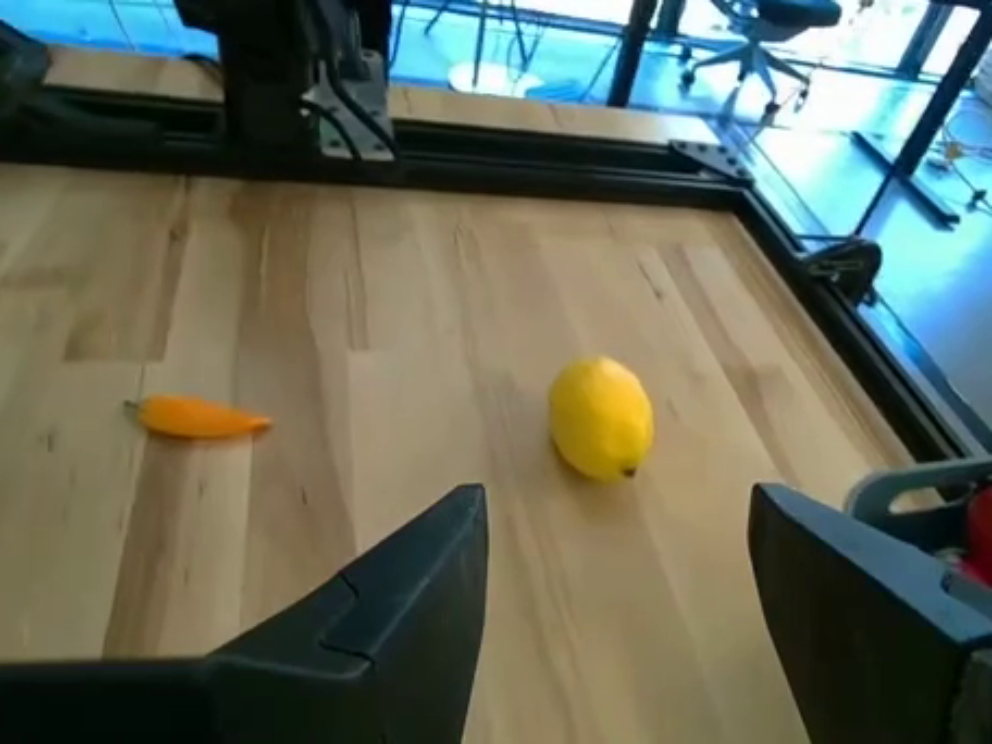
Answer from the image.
Prompt: How wide do my fingers need to spread to hold the lemon, in millimetres? Tell me briefly.
Response: Measured across, the lemon comes to 50 mm.

Prompt: Where along the depth axis is the small orange pepper located at <177, 416>, counting from the camera, in millimetres? Tell me briefly.
Response: Along the camera's viewing axis, the small orange pepper located at <177, 416> is 313 mm out.

